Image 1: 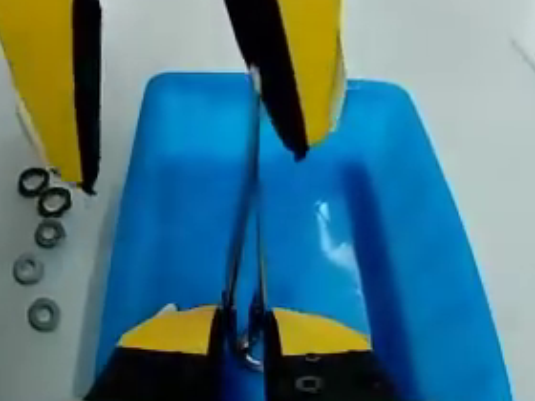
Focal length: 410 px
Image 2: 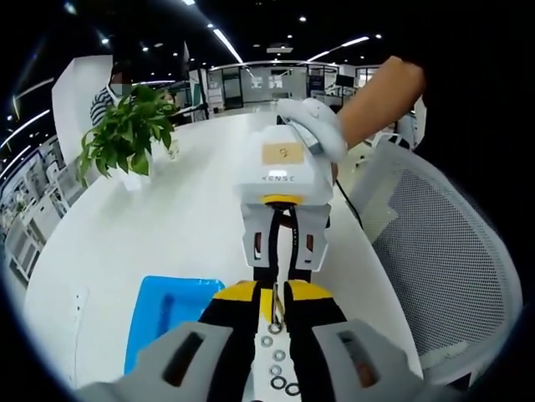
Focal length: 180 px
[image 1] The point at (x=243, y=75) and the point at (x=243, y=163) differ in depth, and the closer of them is the point at (x=243, y=75).
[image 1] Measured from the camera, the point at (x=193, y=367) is 8.1 centimetres away.
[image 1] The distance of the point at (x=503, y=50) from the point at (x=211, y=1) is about 28.8 centimetres.
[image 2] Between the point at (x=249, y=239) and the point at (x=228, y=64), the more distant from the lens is the point at (x=228, y=64).
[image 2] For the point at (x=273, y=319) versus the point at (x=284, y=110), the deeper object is the point at (x=273, y=319).
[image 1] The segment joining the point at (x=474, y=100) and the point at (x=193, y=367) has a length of 28.0 centimetres.
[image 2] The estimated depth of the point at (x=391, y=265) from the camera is 25.4 centimetres.
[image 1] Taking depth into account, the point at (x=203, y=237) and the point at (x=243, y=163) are 4.6 centimetres apart.
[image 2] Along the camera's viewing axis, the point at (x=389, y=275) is 24.9 centimetres out.
